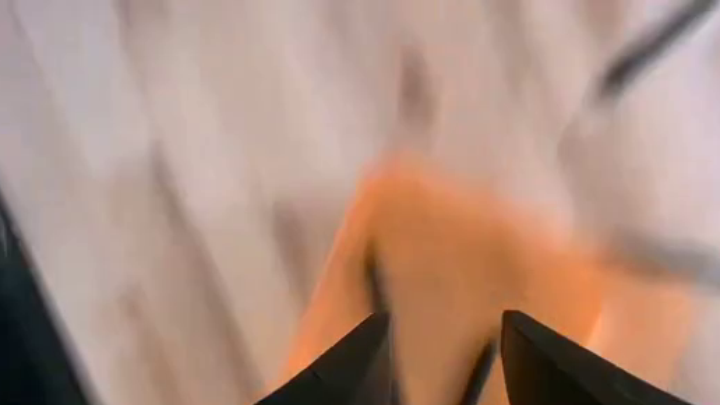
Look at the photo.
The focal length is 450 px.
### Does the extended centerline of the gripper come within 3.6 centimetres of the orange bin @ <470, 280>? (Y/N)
N.

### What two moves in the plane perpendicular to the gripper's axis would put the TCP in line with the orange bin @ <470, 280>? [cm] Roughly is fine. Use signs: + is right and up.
(3, -7)

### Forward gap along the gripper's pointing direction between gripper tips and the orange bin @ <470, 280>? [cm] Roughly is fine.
17

